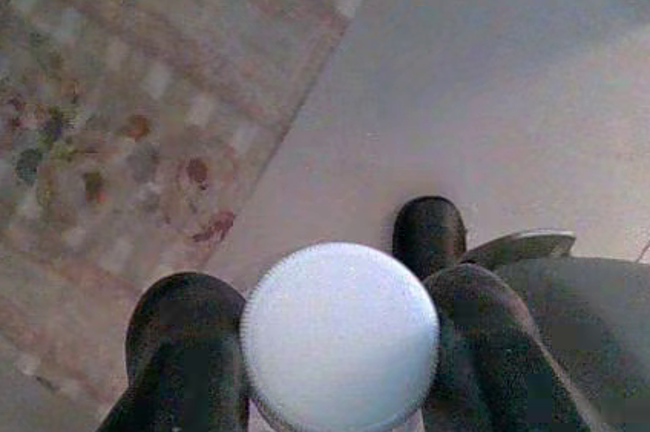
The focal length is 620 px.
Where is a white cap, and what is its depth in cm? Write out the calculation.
Location: (338, 322)
Edge pixels: (242, 343), (437, 343)
Span in the image = 437 - 242 = 195 px
True span ≈ 2.7 cm
Depth = focal length * true span / span in the image = 620 * 2.7 / 195 = 8.6 cm
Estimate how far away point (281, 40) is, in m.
0.601
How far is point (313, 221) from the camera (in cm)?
63.2
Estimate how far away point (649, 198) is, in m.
0.589
